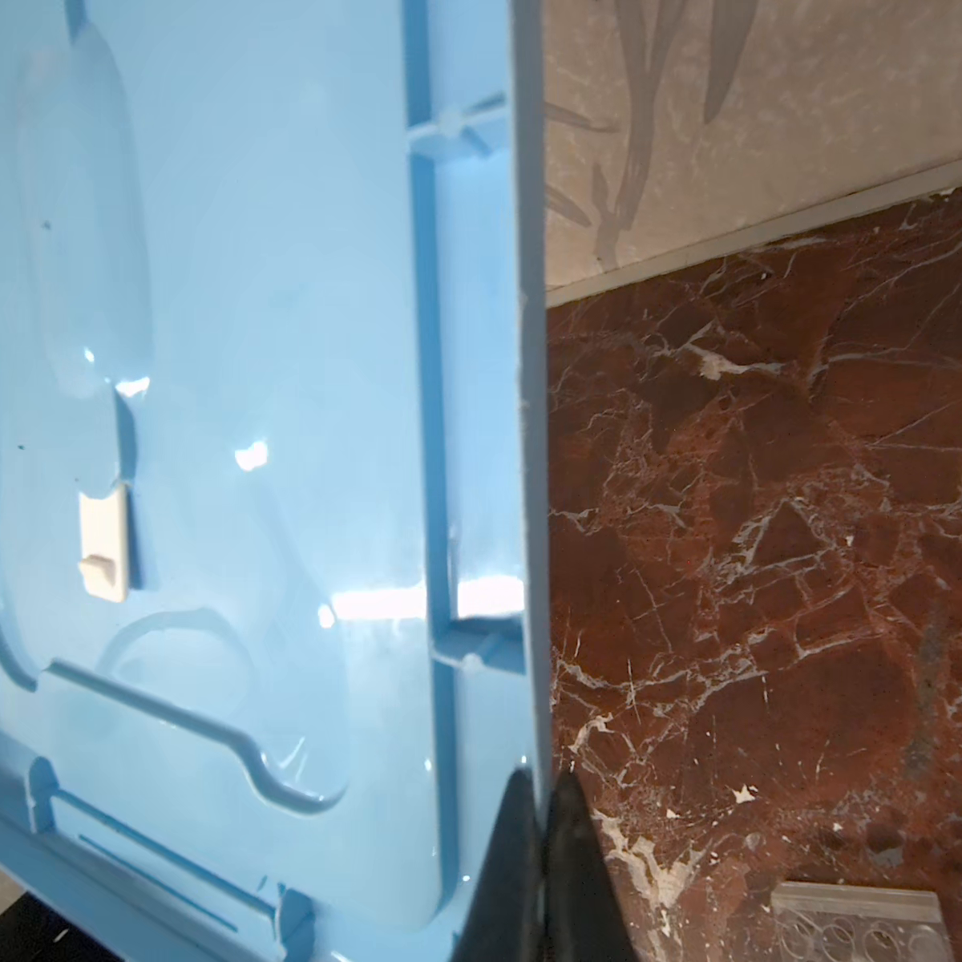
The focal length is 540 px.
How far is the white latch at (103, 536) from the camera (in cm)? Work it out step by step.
Real size: about 2.8 cm
Opposite edges: (103, 498), (103, 599)
Apparent size = 599 - 498 = 101 px
Depth = focal length * real size / apparent size = 540 * 2.8 / 101 = 15.0 cm
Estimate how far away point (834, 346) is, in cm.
39.4
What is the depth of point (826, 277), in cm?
41.3
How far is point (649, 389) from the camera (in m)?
0.470
